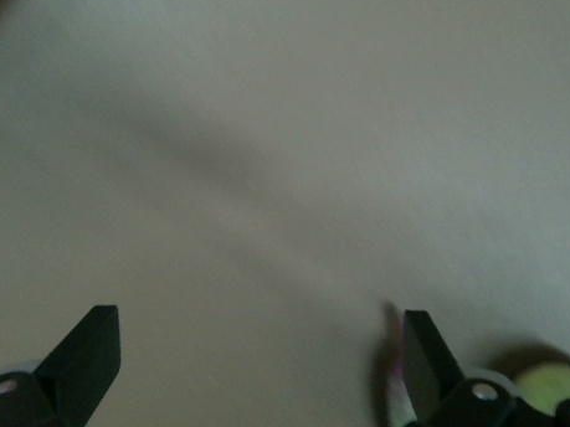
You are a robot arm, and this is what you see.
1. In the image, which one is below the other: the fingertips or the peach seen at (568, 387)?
the peach seen at (568, 387)
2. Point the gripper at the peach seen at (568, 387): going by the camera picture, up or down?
down
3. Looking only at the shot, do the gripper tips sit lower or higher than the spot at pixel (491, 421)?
higher
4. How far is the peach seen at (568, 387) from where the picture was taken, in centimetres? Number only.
26.4
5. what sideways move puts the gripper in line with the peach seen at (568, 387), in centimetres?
16.3 to the right
